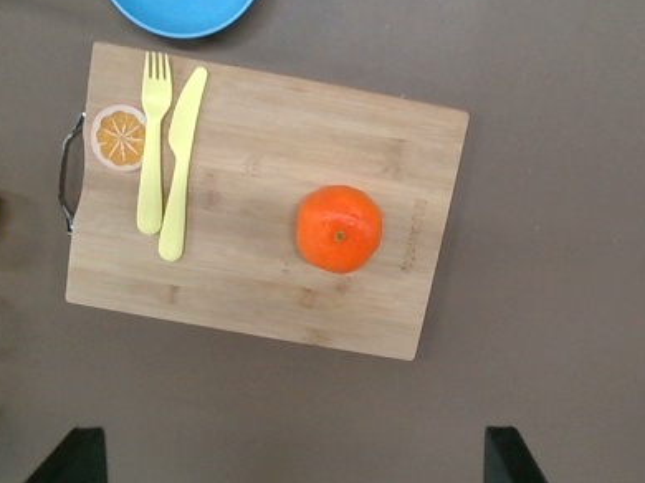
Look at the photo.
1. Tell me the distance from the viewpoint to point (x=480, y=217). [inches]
approximately 23.3 inches
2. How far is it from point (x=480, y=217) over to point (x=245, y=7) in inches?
approximately 11.0 inches
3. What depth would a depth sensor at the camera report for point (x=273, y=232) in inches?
approximately 23.0 inches
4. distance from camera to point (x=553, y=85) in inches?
approximately 22.1 inches
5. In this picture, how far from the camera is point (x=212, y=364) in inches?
approximately 24.7 inches
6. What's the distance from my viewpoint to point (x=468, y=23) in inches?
approximately 21.6 inches
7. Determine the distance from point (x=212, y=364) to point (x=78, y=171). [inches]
approximately 8.7 inches
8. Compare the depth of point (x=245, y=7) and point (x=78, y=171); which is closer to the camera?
point (x=245, y=7)
